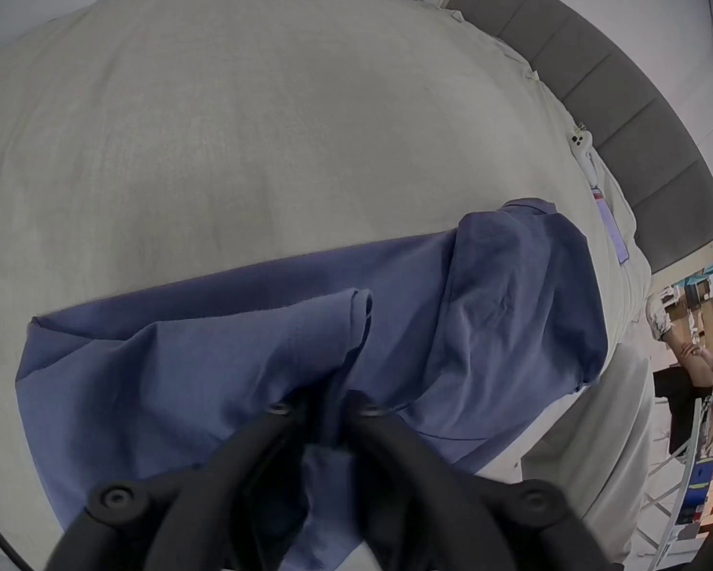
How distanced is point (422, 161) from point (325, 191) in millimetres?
108

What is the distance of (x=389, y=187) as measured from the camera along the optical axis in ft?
0.68

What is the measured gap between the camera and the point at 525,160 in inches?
12.51

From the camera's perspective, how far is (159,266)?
13.0 cm

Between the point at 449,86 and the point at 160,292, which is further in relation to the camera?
the point at 449,86

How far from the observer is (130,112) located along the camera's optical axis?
0.14m

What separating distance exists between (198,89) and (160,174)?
0.337 feet

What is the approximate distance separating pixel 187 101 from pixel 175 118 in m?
0.02

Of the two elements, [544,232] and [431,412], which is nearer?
[431,412]

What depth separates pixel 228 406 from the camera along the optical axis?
0.11 meters

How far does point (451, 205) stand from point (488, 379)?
0.492ft

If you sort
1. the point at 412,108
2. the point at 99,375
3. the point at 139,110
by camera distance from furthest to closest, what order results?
the point at 412,108
the point at 139,110
the point at 99,375

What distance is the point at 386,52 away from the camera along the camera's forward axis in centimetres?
28.7

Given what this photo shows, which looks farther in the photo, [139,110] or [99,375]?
[139,110]

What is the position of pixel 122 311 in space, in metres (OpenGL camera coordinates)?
(-0.131, -0.016, -0.115)

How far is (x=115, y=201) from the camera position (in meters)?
0.13

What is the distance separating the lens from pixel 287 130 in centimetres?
19.0

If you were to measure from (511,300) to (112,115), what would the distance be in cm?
34.1

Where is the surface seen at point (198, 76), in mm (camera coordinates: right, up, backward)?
(-145, 197, -176)

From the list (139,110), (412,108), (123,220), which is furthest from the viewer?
(412,108)

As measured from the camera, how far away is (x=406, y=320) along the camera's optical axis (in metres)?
0.16

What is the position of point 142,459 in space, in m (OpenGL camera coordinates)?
(-0.108, -0.094, -0.094)

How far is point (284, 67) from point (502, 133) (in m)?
0.30
